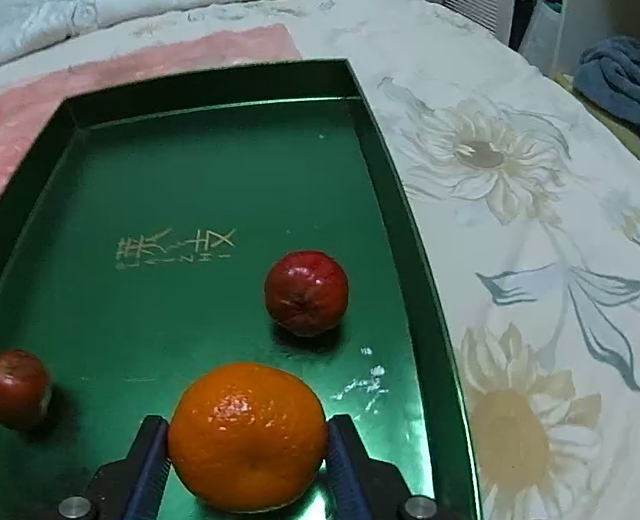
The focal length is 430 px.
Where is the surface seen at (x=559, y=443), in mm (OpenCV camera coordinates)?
(99, 68, 140)

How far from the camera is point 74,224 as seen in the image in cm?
22.0

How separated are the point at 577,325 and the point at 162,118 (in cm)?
30.0

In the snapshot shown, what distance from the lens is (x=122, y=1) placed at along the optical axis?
57.7 cm

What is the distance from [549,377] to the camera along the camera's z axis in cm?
16.1

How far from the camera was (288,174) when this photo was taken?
243 millimetres

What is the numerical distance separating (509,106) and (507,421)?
286mm

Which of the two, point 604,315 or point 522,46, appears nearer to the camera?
point 604,315

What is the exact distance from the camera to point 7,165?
0.263m

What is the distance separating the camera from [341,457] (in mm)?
96

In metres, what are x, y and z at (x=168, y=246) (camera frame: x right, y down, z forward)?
(-0.075, -0.008, 0.206)

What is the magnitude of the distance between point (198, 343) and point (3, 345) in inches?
4.04

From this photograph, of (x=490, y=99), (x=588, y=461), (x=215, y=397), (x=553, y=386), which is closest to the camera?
(x=215, y=397)

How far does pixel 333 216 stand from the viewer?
220 millimetres

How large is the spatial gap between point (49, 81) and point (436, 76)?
42.2 cm

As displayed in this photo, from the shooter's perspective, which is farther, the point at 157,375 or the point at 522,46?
the point at 522,46

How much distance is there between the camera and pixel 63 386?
0.152m

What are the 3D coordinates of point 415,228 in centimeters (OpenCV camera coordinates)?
(4.0, -1.3, 17.4)

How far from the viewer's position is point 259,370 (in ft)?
0.376

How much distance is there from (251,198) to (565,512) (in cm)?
21.1

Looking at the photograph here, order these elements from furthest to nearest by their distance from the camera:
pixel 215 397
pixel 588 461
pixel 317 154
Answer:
pixel 317 154, pixel 588 461, pixel 215 397

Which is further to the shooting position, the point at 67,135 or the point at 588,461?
the point at 67,135

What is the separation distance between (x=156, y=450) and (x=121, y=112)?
28.0 cm
